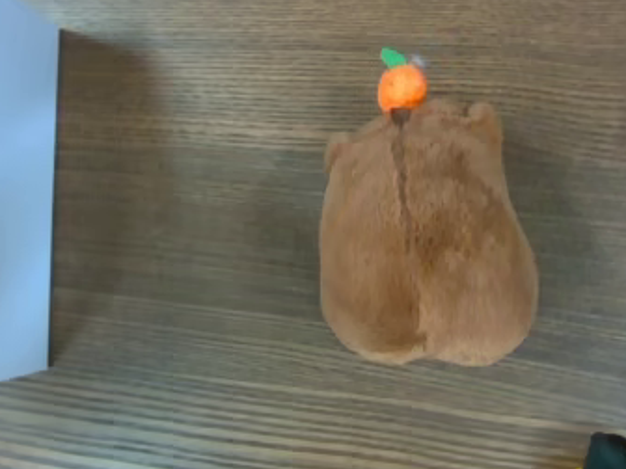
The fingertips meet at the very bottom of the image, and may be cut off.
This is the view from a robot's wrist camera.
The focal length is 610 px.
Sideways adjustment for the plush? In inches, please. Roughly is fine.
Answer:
Right by 2 inches.
